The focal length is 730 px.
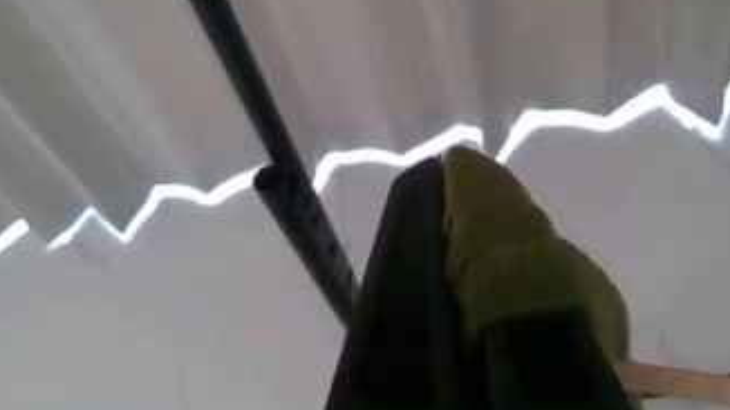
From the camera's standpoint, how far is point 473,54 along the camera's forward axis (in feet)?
4.220

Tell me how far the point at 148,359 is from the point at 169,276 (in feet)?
0.591

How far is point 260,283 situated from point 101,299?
0.347 meters

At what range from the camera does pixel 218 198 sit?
157.5 centimetres

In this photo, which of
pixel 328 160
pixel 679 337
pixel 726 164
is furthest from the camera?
pixel 328 160

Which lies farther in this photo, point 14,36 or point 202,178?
point 202,178

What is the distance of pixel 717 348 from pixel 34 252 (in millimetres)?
1388

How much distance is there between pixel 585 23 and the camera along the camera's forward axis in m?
1.261

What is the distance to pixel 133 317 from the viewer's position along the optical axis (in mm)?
1446

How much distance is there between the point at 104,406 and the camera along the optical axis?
4.393 feet

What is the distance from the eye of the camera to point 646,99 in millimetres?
1412

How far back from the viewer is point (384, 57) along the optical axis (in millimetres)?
1319

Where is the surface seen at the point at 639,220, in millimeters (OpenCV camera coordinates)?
(504, 28, 1290)

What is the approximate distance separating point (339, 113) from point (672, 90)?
658 mm

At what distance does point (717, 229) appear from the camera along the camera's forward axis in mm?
1243

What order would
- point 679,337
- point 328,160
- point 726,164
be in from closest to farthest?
point 679,337
point 726,164
point 328,160

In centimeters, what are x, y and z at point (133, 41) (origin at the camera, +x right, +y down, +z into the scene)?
(-39.9, -28.6, 126.7)

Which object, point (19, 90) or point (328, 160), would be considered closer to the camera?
point (19, 90)

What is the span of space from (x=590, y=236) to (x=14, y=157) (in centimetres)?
113.3

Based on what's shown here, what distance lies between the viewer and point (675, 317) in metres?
1.171

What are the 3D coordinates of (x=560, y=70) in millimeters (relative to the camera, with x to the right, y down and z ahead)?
(381, -257, 1358)

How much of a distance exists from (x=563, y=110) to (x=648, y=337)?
0.497 m

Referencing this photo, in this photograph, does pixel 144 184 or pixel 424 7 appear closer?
pixel 424 7
